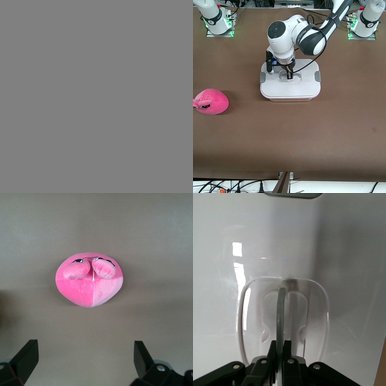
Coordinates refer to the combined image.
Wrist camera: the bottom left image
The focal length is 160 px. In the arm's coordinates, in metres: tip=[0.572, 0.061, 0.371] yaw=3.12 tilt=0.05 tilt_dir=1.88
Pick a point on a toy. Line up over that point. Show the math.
Toy: at (89, 282)
Spot straight below the gripper: (91, 294)
Gap right in the picture ≈ -0.005 m
Gap up in the picture ≈ 0.031 m
Picture right, in the arm's axes = (cos(yaw), sin(yaw)) = (cos(3.12), sin(3.12)) = (-1.000, 0.022)
Picture up, in the arm's axes = (-sin(yaw), cos(yaw)) = (-0.022, -1.000)
Move = gap right × picture right + gap up × picture up = -0.005 × (-1.000, 0.022) + 0.031 × (-0.022, -1.000) = (0.004, -0.031) m
New position = tip + move = (0.572, 0.061) + (0.004, -0.031) = (0.576, 0.030) m
Length of the move = √(0.004² + (-0.031)²) = 0.031 m
Lined up to begin with (within 0.02 m)? 0.031 ≥ 0.02, so no
